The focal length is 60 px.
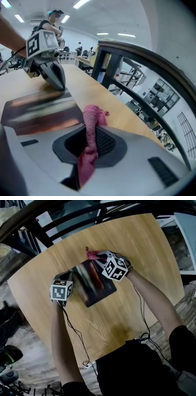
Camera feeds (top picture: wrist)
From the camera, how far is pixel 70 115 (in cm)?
13.0

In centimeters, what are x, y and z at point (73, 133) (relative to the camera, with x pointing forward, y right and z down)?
(6.7, -3.2, 4.9)

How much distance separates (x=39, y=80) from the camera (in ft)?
0.564

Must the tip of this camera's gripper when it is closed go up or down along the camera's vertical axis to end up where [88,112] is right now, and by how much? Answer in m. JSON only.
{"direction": "up", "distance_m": 0.023}

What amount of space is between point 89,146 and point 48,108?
0.132 m

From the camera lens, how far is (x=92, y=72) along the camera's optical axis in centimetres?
48.7

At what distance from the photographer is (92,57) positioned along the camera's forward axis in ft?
1.612

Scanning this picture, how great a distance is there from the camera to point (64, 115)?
0.124 m

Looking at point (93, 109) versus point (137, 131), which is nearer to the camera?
point (93, 109)

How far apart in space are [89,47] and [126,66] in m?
3.722

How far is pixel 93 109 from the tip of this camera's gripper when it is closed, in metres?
0.030

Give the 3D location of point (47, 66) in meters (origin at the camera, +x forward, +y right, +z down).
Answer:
(0.116, -0.144, -0.093)

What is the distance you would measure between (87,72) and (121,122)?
2247 mm

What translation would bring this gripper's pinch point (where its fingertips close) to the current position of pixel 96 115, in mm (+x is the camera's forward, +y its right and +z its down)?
(0, 17, -16)

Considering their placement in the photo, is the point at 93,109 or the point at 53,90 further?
the point at 53,90

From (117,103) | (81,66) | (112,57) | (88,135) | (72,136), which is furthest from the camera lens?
(81,66)

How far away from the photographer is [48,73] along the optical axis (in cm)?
12.1

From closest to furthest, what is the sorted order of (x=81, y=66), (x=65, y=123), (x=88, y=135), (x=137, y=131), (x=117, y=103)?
(x=88, y=135) → (x=65, y=123) → (x=137, y=131) → (x=117, y=103) → (x=81, y=66)

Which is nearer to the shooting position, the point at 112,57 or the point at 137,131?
the point at 137,131

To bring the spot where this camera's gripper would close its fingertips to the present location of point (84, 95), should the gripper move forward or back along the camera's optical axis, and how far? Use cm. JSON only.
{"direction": "forward", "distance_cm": 9.6}

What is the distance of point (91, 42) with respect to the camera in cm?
409.7

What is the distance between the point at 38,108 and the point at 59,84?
0.309ft

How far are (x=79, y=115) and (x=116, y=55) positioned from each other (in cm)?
37.8

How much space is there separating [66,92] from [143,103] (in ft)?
1.209

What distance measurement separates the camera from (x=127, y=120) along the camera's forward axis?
181 millimetres

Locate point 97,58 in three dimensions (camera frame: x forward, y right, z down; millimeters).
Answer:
(405, 2, -315)

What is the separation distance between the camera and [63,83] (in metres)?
0.171
